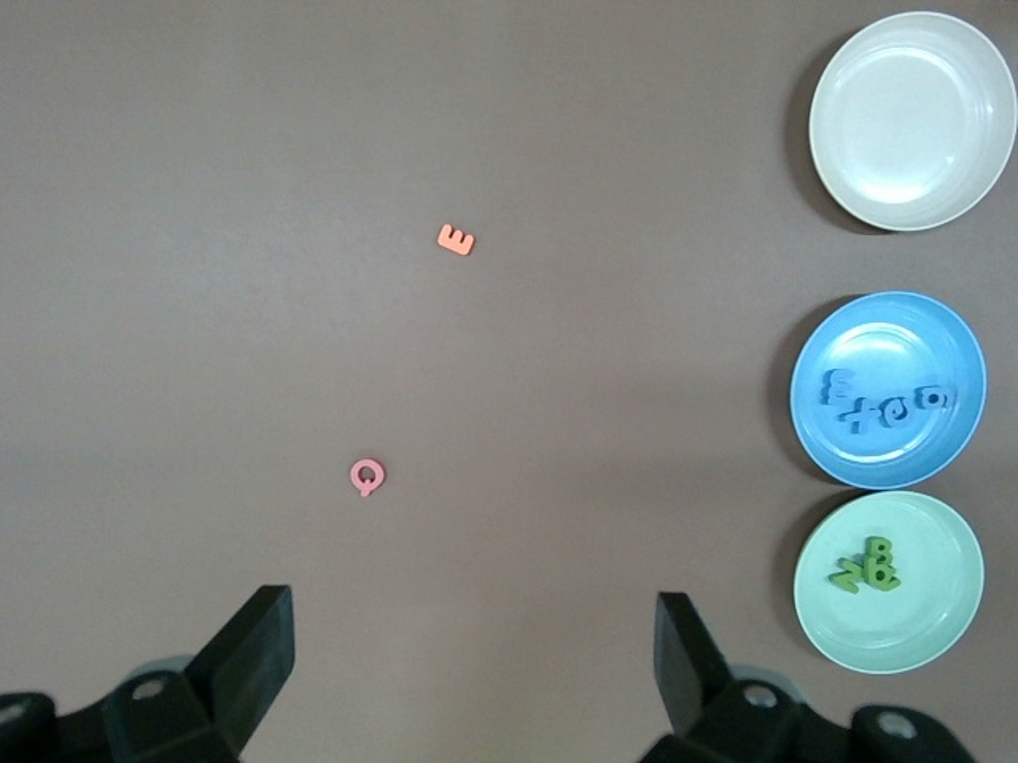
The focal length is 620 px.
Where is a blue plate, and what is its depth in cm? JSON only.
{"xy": [859, 326], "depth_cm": 61.4}
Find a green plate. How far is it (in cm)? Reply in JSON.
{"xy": [939, 611], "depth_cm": 64.7}
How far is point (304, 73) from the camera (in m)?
0.583
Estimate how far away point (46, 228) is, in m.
0.594
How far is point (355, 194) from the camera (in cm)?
59.7
